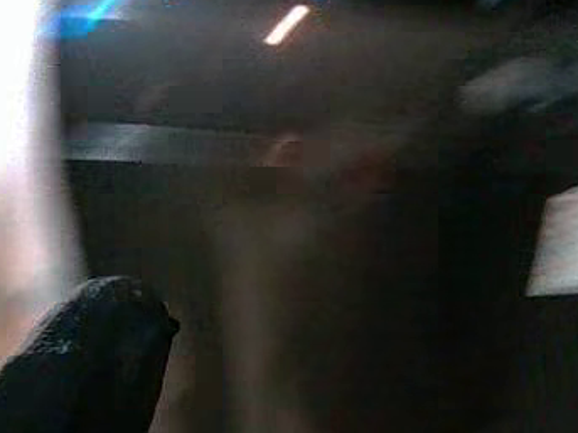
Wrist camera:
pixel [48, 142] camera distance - 270 millimetres.
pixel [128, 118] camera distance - 266 millimetres.
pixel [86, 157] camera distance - 272 millimetres.
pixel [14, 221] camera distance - 284 millimetres.
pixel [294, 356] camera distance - 311 millimetres.
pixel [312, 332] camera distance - 306 millimetres.
